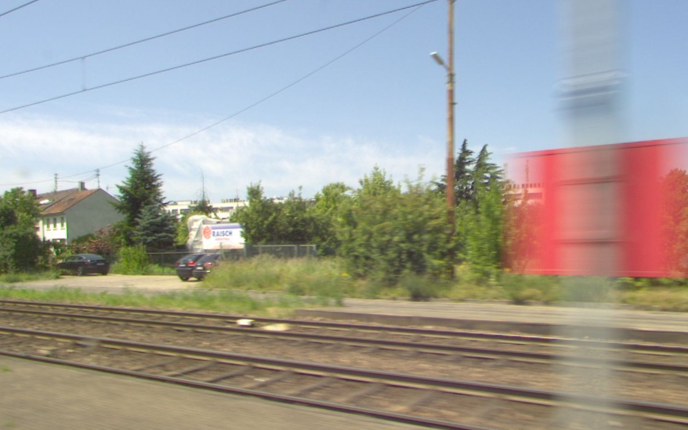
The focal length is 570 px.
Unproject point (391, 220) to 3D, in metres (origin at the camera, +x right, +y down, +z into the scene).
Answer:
(1.79, 0.20, 21.21)

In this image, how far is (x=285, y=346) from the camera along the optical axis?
979 cm

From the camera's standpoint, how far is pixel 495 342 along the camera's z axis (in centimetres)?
957

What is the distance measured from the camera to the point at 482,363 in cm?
805

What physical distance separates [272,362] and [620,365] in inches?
183

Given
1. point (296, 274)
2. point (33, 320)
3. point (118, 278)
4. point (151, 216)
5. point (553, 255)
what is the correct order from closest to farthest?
point (553, 255), point (33, 320), point (296, 274), point (118, 278), point (151, 216)

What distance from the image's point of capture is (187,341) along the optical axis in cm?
1029

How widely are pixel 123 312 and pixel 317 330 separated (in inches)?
259

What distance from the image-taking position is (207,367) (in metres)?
8.19

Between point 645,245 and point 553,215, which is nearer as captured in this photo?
point 645,245

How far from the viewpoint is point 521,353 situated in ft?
29.0

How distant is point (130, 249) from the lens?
133 ft

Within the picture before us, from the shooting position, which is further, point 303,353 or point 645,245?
point 303,353

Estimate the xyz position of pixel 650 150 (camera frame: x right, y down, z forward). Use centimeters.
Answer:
(97, -20, 178)

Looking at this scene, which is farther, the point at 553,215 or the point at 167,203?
the point at 167,203

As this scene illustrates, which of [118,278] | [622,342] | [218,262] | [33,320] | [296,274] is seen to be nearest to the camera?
[622,342]

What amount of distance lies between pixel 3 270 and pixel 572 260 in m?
41.4

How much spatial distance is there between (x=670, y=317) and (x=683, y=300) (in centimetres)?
217

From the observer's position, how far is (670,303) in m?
14.7

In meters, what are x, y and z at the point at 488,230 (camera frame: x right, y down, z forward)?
(4.93, 0.50, 19.21)

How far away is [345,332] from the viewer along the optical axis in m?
11.2

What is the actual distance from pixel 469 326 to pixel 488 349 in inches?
52.7

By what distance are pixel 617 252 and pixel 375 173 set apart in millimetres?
43803
